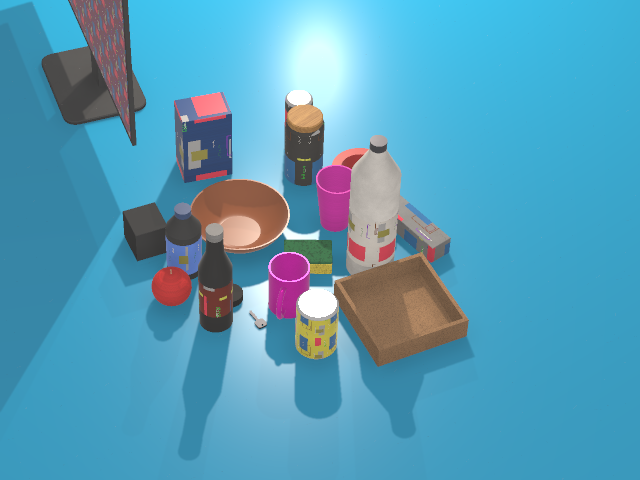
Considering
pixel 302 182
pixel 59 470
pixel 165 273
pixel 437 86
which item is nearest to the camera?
pixel 59 470

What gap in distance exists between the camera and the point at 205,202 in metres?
3.32

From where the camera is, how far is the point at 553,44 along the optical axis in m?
3.72

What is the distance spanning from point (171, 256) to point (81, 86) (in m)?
0.55

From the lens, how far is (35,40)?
12.073 ft

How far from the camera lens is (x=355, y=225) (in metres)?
3.15

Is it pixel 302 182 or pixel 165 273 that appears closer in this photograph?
pixel 165 273

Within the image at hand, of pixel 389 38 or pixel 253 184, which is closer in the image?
pixel 253 184

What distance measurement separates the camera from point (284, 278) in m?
3.19

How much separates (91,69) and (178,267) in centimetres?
60.7

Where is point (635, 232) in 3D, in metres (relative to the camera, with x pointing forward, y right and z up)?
(3.341, 0.596, 0.014)

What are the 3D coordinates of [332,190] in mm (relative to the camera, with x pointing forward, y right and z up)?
(3319, 23, 93)

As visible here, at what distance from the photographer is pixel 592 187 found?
3.42m

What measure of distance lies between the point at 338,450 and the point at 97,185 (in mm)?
772

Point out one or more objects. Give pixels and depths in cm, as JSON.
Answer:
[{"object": "box", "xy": [421, 232], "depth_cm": 326.8}, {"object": "bowl", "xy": [242, 213], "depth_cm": 333.8}]

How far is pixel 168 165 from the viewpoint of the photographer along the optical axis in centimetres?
343.0

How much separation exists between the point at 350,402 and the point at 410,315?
0.748 feet

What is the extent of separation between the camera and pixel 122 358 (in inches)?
121.59
